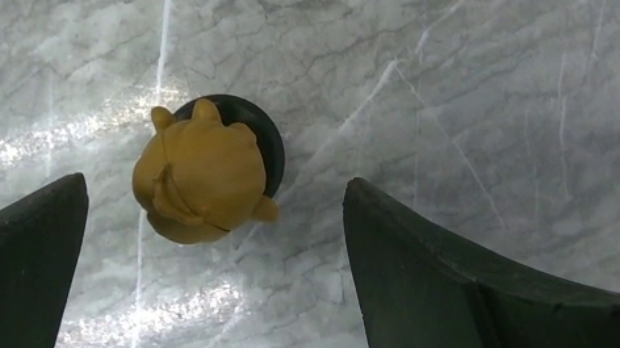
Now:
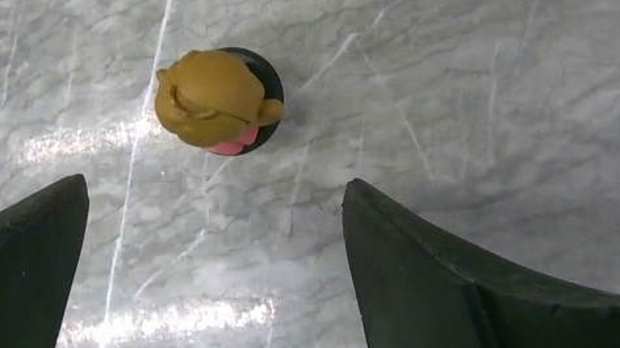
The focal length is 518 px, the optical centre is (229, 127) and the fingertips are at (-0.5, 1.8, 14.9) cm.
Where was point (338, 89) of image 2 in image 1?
[382, 128]
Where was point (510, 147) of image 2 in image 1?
[587, 178]
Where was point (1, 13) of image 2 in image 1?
out of view
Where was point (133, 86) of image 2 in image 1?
[131, 143]
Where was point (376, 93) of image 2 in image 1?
[428, 129]
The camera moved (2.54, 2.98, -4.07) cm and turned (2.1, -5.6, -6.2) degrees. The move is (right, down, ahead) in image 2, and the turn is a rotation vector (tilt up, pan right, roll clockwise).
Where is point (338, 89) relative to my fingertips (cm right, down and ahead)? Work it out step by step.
Match in image 1: (382, 128)
Lens distortion: small
Corrected for the turn = (382, 128) rotated by (-2.1, 5.6, 6.2) degrees = (437, 167)
Disparity in x = 437 - 338 = 99 px
Pixels from centre = 437 - 229 = 208 px
Depth = (focal length · move right - pixels from centre · move ahead) / disparity = (518 · 2.54 - 208 · (-4.07)) / 99 = (1315.72 - (-846.56)) / 99 = 2162.28 / 99 = 21.8 cm
Right of the camera = (x - centre x) · depth / focal length = (338 - 229) · 21.8 / 518 = 4.6 cm
Down from the camera = (y - centre y) · depth / focal length = (89 - 127) · 21.8 / 518 = -1.6 cm
From the fingertips = (right, down, depth) - fingertips = (4.6, -1.6, 21.8) - (-0.5, 1.8, 14.9) = (5.1, -3.4, 6.9) cm
Is that point where the fingertips would close? no
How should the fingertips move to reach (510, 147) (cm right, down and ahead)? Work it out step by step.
Match in image 1: (587, 178)
Lens distortion: small
Corrected for the turn = (587, 178) rotated by (-2.1, 5.6, 6.2) degrees = (660, 246)
Disparity in x = 660 - 510 = 150 px
Pixels from centre = 660 - 229 = 431 px
Depth = (focal length · move right - pixels from centre · move ahead) / disparity = (518 · 2.54 - 431 · (-4.07)) / 150 = (1315.72 - (-1754.17)) / 150 = 3069.89 / 150 = 20.5 cm
Right of the camera = (x - centre x) · depth / focal length = (510 - 229) · 20.5 / 518 = 11.1 cm
Down from the camera = (y - centre y) · depth / focal length = (147 - 127) · 20.5 / 518 = 0.8 cm
From the fingertips = (right, down, depth) - fingertips = (11.1, 0.8, 20.5) - (-0.5, 1.8, 14.9) = (11.6, -1.0, 5.6) cm
Is that point where the fingertips would close? no
